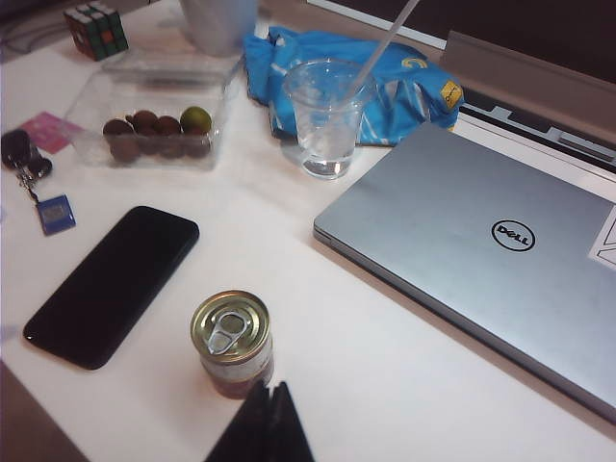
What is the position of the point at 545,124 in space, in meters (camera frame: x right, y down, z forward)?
(0.310, -0.141, 0.589)

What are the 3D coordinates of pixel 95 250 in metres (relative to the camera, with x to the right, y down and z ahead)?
(-0.208, 0.020, 0.419)

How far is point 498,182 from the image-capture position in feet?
1.55

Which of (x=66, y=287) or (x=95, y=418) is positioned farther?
(x=66, y=287)

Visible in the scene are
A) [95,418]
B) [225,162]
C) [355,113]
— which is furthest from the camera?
[225,162]

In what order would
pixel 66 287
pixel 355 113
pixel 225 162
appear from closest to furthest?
pixel 66 287 → pixel 355 113 → pixel 225 162

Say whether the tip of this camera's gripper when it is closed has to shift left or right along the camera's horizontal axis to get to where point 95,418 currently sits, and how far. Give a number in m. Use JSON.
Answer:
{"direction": "left", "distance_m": 0.154}

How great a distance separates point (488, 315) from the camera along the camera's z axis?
36.5 cm

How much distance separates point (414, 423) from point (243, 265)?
204mm

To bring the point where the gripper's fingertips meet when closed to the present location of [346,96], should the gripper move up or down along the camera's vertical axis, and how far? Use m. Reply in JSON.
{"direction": "up", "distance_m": 0.169}

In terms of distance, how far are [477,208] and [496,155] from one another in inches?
3.73

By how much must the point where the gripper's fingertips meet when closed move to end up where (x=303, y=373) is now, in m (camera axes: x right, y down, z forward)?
(0.001, 0.079, 0.256)

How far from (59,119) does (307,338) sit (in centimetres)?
44.8

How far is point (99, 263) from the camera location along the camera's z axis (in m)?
0.41

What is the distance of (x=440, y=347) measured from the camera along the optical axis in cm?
36.9

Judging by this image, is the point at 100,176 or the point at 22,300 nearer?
the point at 22,300

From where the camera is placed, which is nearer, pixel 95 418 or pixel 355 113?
pixel 95 418

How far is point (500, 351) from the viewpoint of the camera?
36.7 centimetres

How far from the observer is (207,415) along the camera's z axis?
13.02 inches

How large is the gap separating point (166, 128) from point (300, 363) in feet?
1.06

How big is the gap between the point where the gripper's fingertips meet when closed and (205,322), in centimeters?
22.1

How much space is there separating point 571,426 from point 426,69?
43.8cm

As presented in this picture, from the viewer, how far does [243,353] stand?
0.29m

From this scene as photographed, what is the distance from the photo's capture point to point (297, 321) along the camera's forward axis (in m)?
0.38

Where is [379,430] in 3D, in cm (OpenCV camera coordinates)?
(4.9, 14.9, 32.5)

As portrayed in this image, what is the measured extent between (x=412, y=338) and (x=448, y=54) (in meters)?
0.47

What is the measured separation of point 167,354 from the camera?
36.2cm
